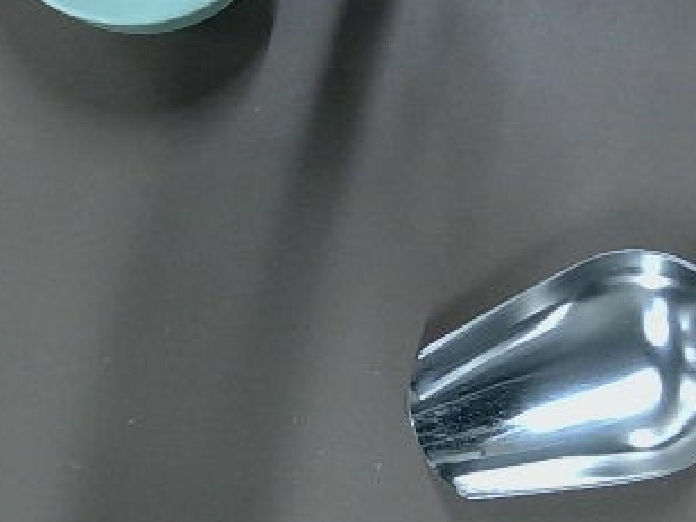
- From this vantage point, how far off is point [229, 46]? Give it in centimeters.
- 50.3 centimeters
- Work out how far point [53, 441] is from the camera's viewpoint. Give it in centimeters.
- 47.7 centimeters
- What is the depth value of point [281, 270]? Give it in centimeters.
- 48.6 centimeters
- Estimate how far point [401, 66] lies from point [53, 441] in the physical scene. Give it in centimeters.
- 23.7 centimeters
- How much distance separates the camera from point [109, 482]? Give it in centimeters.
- 47.4 centimeters
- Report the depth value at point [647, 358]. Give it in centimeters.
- 45.2 centimeters
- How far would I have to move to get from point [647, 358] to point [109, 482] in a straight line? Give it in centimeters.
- 24.8 centimeters
